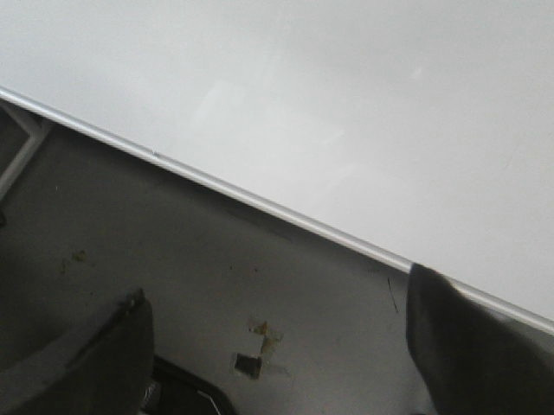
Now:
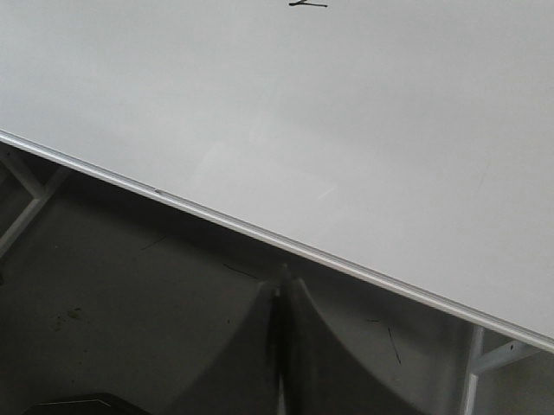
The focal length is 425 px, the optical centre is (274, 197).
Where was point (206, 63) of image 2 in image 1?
[206, 17]
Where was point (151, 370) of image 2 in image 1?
[155, 311]
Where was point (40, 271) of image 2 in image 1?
[41, 211]
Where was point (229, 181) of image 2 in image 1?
[231, 149]
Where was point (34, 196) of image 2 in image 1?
[30, 134]
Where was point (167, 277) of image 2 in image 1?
[169, 222]
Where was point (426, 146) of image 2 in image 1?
[450, 125]
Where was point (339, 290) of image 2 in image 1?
hidden
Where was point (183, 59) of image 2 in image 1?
[180, 11]
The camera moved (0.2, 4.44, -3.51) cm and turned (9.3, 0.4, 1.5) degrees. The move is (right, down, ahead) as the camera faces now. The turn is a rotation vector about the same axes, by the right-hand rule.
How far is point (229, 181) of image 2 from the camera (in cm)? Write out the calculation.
Same point in image 1: (231, 149)
Lens distortion: small
Corrected for the turn = (231, 149) rotated by (-9.3, -0.4, -1.5) degrees = (228, 219)
Parallax in y = 219 - 181 = 38 px
Pixels from centre = 219 - 197 = 22 px
Depth = (focal length * move down - pixels from centre * move ahead) / parallax = (425 * 4.44 - 22 * (-3.51)) / 38 = (1887 - (-77.22)) / 38 = 1964.22 / 38 = 51.7 cm
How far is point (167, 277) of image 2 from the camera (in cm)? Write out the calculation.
Same point in image 1: (169, 222)
Lens distortion: small
Corrected for the turn = (169, 222) rotated by (-9.3, -0.4, -1.5) degrees = (165, 296)
Parallax in y = 296 - 277 = 19 px
Pixels from centre = 296 - 197 = 99 px
Depth = (focal length * move down - pixels from centre * move ahead) / parallax = (425 * 4.44 - 99 * (-3.51)) / 19 = (1887 - (-347.49)) / 19 = 2234.49 / 19 = 117.6 cm
